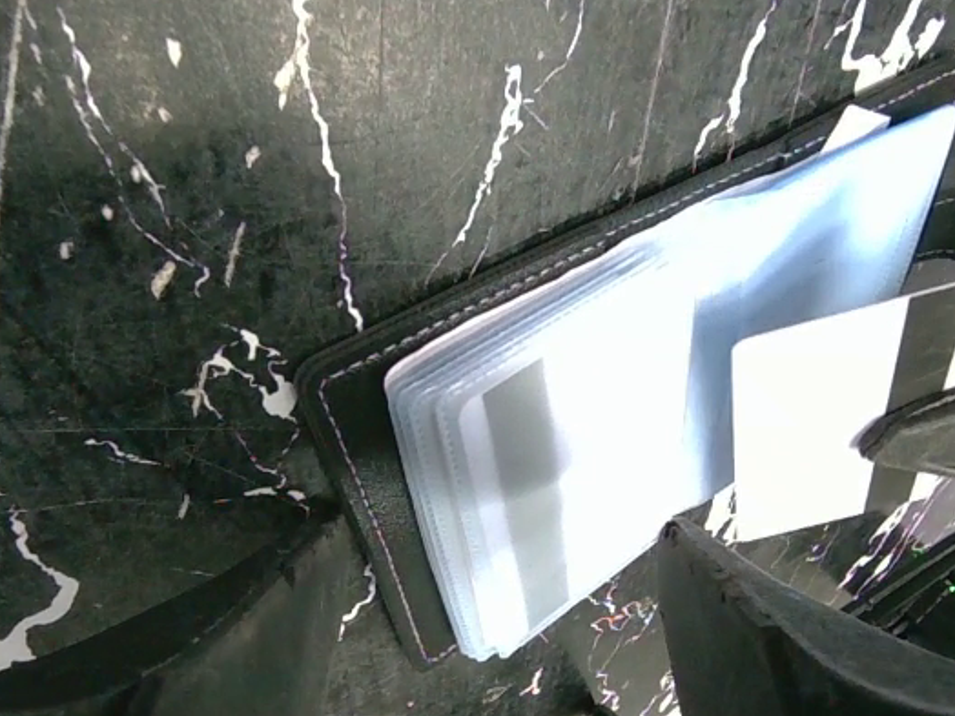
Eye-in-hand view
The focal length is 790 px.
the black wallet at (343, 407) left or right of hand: left
